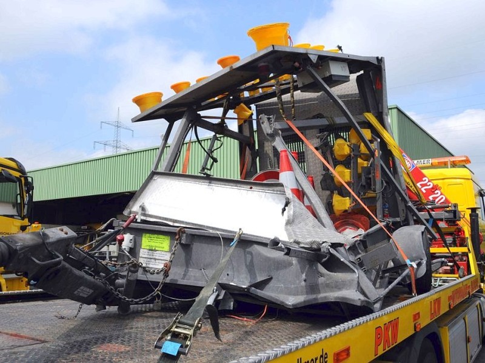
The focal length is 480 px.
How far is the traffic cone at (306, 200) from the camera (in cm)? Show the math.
Opposite edges: (311, 175), (312, 214)
True span ~ 33.4 cm
Apparent span = sqrt((312 - 311)**2 + (214 - 175)**2) = 39 px
Distance from the camera = focal length * true span / apparent span = 480 * 33.4 / 39 = 411.1 cm
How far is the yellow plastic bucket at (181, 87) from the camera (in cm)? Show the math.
Opposite edges: (171, 89), (190, 82)
True span ~ 21.0 cm
Apparent span = sqrt((190 - 171)**2 + (89 - 82)**2) = 20 px
Distance from the camera = focal length * true span / apparent span = 480 * 21.0 / 20 = 504.0 cm
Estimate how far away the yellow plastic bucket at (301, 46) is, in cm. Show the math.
Opposite edges: (293, 45), (310, 46)
True span ~ 17.4 cm
Apparent span = sqrt((310 - 293)**2 + (46 - 45)**2) = 17 px
Distance from the camera = focal length * true span / apparent span = 480 * 17.4 / 17 = 491.3 cm
